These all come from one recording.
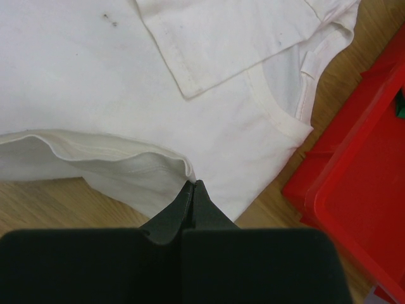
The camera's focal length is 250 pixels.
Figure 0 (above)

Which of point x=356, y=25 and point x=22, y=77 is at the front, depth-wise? point x=22, y=77
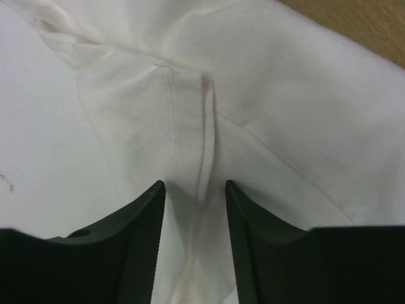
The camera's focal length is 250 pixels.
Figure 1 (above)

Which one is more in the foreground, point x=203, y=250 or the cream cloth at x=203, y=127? the cream cloth at x=203, y=127
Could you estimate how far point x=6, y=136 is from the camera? roughly 17.6 cm
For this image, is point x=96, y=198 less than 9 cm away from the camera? no
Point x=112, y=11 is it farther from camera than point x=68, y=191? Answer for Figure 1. no
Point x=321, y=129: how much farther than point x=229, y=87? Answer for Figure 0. roughly 4.7 cm
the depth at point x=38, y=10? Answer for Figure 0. roughly 22.6 cm
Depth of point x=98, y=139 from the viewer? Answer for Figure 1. roughly 15.8 cm
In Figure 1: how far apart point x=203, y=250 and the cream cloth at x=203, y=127 roughly 8.2 cm
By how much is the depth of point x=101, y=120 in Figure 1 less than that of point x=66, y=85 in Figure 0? 8.6 cm
